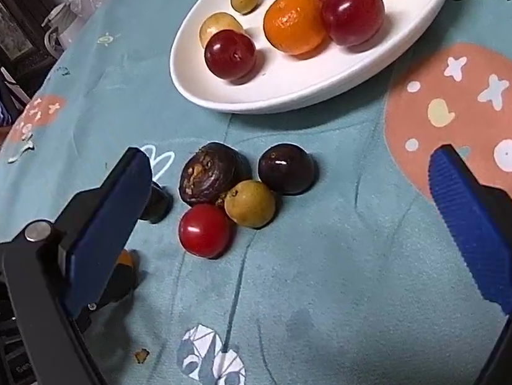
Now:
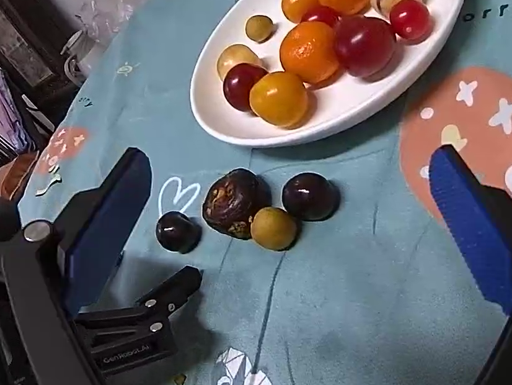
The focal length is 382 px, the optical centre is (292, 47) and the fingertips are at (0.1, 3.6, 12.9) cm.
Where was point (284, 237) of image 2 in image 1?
[263, 214]
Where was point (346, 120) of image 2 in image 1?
[328, 89]
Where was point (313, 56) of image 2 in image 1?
[297, 25]
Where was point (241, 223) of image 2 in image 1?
[218, 199]
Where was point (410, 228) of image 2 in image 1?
[394, 202]
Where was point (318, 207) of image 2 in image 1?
[297, 180]
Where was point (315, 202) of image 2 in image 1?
[294, 175]
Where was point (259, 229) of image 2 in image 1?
[236, 205]
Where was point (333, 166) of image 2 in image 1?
[313, 137]
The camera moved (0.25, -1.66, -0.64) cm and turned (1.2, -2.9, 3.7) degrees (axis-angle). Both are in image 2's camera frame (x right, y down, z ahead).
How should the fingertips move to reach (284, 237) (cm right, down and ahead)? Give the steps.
Match in image 1: (263, 214)
Lens distortion: too large to triangulate
Estimated depth ≈ 19.1 cm
Right of the camera ≈ -0.4 cm
Down from the camera ≈ 10.4 cm
Offset = (right, down, depth) − fingertips = (-0.4, 10.4, 19.1) − (0.1, 3.6, 12.9) = (-0.5, 6.8, 6.2) cm
Between the fingers? no
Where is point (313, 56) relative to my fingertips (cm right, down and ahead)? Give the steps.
Match in image 1: (297, 25)
Lens distortion: small
Corrected for the turn = (297, 25) rotated by (-1.2, 2.9, -3.7) degrees = (315, 32)
Parallax in y = 32 − 56 = -24 px
Pixels from centre = 32 − 47 = -15 px
Depth = (focal length × move down − pixels from centre × move ahead) / parallax = (382 × (-1.66) − (-15) × (-0.64)) / (-24) = (-634.12 − 9.6) / (-24) = -643.72 / (-24) = 26.8 cm
Right of the camera = (x − centre x) × depth / focal length = (313 − 292) × 26.8 / 382 = 1.5 cm
Down from the camera = (y − centre y) × depth / focal length = (56 − 47) × 26.8 / 382 = 0.6 cm
Offset = (right, down, depth) − fingertips = (1.5, 0.6, 26.8) − (0.1, 3.6, 12.9) = (1.4, -3.0, 13.9) cm
Between the fingers? no
